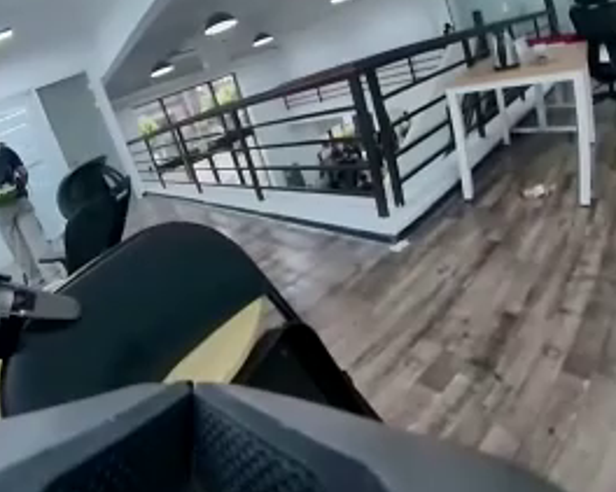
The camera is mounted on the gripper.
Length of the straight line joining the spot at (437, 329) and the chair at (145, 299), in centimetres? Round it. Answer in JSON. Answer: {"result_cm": 123}
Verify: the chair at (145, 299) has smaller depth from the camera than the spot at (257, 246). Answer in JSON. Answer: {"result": true}
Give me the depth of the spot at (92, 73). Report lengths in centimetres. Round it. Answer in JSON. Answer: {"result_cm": 402}
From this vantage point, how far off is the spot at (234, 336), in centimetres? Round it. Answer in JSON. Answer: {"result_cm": 50}
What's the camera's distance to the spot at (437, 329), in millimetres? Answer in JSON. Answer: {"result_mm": 1397}
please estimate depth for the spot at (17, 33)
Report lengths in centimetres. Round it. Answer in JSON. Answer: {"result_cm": 312}
